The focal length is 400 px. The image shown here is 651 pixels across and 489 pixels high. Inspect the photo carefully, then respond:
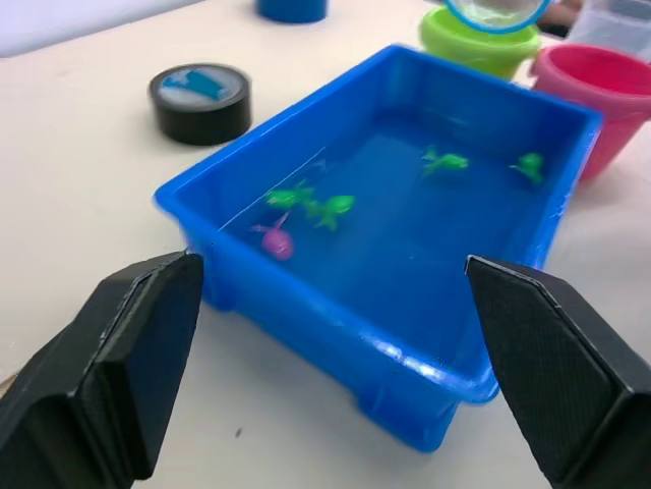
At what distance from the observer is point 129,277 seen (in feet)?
0.240

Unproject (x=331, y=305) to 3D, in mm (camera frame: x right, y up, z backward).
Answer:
(4, -24, -158)

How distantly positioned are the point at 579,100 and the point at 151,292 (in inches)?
13.87

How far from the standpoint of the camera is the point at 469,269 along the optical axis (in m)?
0.102

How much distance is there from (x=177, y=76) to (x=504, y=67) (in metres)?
0.289

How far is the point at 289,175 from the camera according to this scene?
28.9 centimetres

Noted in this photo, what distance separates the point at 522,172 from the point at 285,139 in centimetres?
20.9

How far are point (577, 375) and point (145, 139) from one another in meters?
0.358

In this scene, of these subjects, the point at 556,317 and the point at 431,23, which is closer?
the point at 556,317

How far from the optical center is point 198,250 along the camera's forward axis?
0.643ft

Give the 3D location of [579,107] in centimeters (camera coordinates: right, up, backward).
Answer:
(19.6, 10.3, -30.0)

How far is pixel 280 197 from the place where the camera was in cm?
27.3

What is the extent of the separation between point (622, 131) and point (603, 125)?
0.022 m

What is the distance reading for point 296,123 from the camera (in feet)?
0.834

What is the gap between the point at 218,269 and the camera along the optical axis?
0.652 feet

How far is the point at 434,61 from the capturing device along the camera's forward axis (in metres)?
0.339

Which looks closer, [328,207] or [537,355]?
[537,355]

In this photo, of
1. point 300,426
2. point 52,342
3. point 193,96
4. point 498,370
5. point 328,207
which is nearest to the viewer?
point 52,342

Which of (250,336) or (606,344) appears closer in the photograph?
(606,344)

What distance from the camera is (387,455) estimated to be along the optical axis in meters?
0.182

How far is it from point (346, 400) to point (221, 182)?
0.134m

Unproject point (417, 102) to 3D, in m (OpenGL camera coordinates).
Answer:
(0.086, 0.127, -0.362)

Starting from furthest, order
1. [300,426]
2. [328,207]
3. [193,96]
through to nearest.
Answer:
[193,96] → [328,207] → [300,426]
